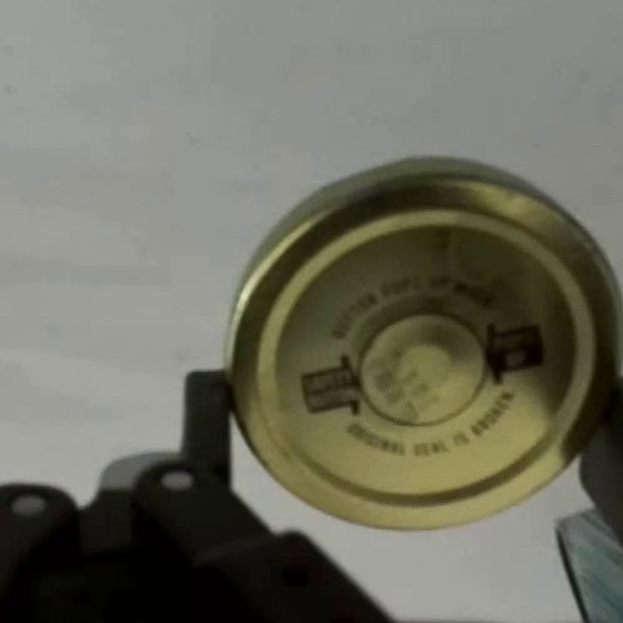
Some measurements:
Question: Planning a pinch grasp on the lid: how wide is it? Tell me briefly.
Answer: Edge to edge, the lid spans 6.4 centimeters.

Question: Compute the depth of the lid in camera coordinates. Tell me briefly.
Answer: In camera coordinates, the lid has a depth of 14.9 centimeters.

